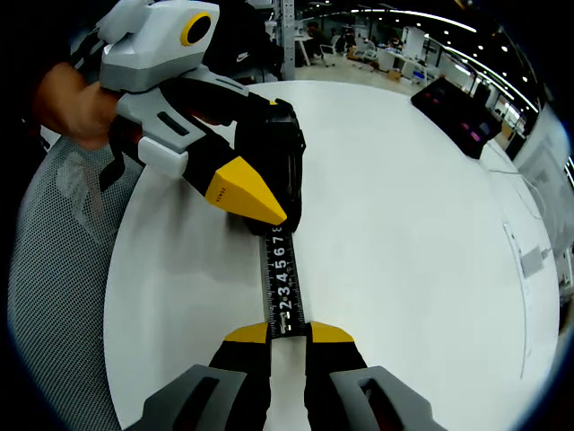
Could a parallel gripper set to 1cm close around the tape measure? no
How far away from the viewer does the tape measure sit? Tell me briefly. Approximately 12.4cm.
